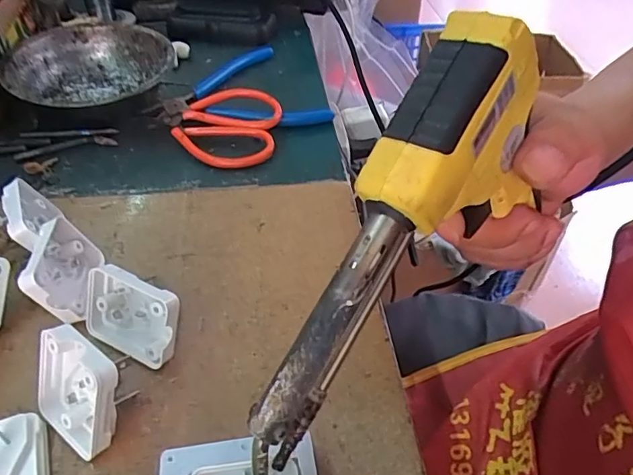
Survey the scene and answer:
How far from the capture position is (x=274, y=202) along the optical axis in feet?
1.111

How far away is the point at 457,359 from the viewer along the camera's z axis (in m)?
0.394

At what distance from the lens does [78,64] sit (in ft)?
1.461

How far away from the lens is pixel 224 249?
1.014ft

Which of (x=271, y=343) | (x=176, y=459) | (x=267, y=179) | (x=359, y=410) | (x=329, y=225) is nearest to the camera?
(x=176, y=459)

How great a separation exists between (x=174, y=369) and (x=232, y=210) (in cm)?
11.9

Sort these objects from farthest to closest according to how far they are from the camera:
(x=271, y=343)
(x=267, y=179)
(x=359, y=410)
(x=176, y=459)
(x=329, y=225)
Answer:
(x=267, y=179) → (x=329, y=225) → (x=271, y=343) → (x=359, y=410) → (x=176, y=459)

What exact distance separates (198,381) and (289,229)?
0.372 feet

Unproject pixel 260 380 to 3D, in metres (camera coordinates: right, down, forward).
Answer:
(-0.027, 0.069, 0.247)

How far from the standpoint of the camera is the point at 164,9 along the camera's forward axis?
555mm

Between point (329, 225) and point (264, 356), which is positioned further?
point (329, 225)

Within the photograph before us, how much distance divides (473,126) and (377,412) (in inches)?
5.34

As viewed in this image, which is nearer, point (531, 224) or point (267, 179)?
point (531, 224)

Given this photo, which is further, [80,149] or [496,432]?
[80,149]

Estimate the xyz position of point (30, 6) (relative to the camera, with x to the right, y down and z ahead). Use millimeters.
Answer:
(-253, -204, 452)

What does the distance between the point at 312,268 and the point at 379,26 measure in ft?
1.487

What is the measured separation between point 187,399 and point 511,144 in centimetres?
18.3

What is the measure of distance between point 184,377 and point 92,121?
0.236 meters

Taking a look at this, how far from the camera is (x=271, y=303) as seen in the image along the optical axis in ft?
0.916

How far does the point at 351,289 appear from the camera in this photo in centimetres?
17.2

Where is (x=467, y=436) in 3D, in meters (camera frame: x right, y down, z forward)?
(0.100, 0.131, 0.337)

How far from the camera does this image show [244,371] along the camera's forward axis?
9.84 inches

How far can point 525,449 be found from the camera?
0.290 metres
